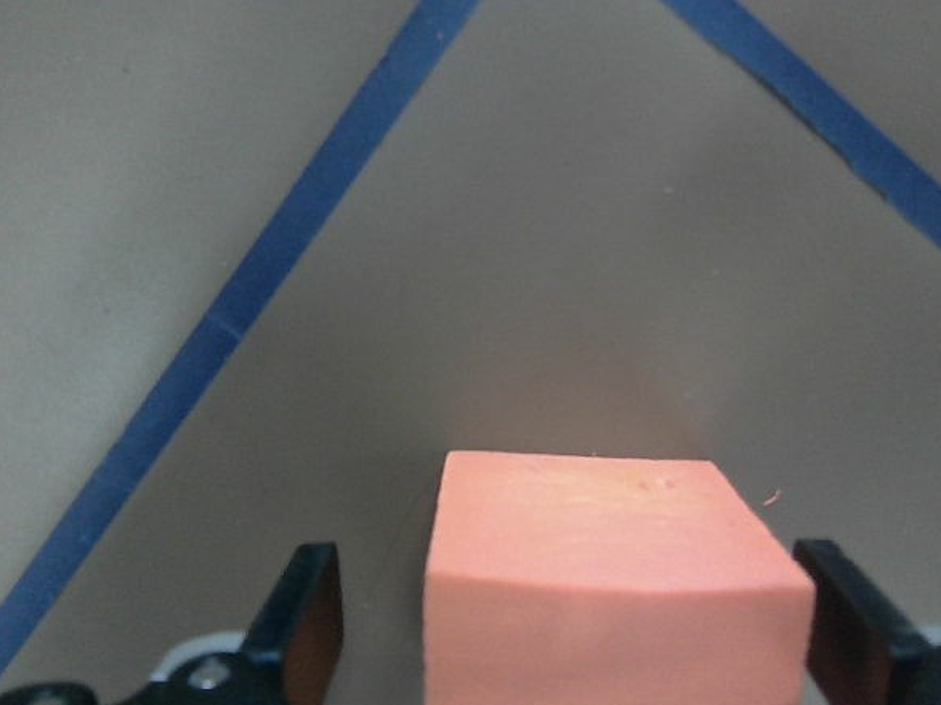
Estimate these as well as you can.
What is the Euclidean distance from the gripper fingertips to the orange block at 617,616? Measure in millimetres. About 40 mm from the orange block at 617,616.
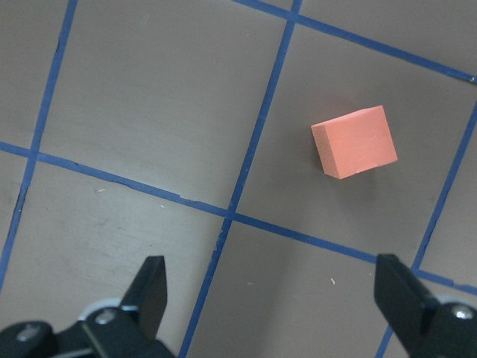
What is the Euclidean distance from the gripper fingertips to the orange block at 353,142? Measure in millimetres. About 232 mm from the orange block at 353,142.
